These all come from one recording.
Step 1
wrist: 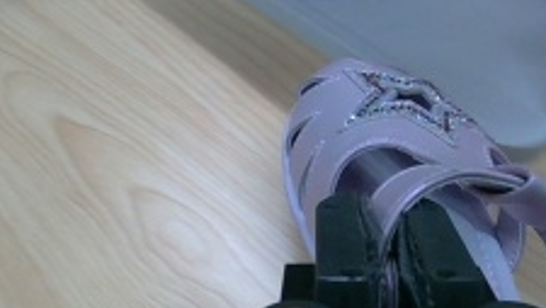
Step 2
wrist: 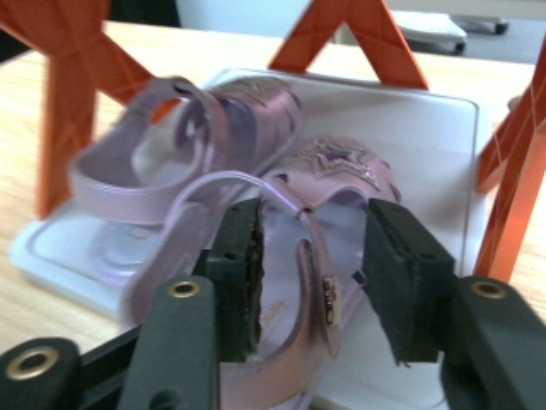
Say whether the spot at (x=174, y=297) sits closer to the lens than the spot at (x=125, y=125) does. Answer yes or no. yes
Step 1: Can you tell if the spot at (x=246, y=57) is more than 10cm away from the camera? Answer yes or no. yes
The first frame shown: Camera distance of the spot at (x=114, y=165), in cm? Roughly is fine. 22
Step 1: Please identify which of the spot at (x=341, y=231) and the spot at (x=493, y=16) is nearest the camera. spot at (x=341, y=231)
